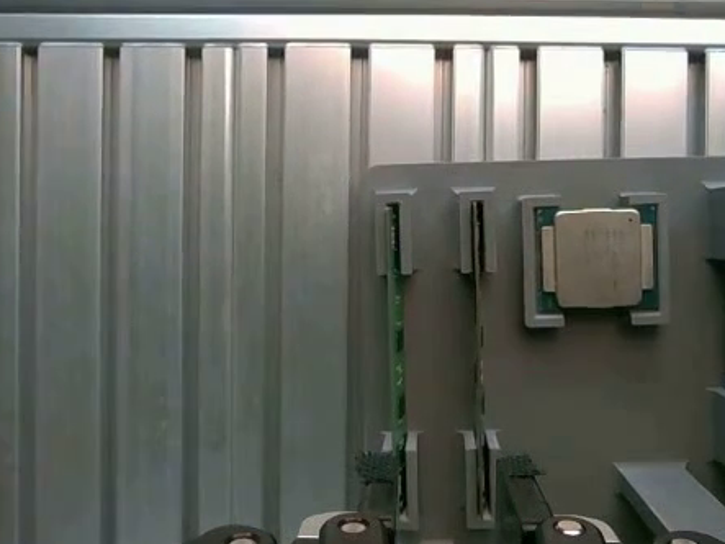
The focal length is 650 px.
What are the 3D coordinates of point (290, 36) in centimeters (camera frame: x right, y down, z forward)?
(-3.4, -11.1, 30.3)

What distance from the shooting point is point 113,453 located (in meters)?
0.323

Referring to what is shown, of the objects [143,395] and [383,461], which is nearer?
[383,461]

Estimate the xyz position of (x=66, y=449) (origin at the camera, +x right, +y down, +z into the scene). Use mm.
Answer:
(-141, 85, 324)

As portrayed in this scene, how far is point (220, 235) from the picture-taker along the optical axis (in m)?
0.312

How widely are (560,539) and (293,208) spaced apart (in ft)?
0.746

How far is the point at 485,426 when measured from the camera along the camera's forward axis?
297mm

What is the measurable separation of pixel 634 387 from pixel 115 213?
0.846 ft

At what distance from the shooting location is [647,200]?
0.275 meters

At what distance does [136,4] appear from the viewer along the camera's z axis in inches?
12.16

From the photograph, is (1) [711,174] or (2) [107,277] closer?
(1) [711,174]

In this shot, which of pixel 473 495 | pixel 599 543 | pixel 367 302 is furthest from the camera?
pixel 367 302

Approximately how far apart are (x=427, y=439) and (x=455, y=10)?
20.3 centimetres

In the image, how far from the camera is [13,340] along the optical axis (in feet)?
1.063

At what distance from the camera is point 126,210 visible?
0.315m

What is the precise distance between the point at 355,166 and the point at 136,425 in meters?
0.162

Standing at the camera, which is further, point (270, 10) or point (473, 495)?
point (270, 10)

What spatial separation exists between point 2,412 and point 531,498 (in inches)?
11.41

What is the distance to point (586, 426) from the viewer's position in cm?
29.4

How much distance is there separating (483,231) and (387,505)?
0.544 feet

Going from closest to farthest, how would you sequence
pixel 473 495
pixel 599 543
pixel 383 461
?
pixel 599 543 → pixel 383 461 → pixel 473 495

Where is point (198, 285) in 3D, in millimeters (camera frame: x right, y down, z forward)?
(-77, 6, 314)

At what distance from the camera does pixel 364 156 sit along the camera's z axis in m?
0.305
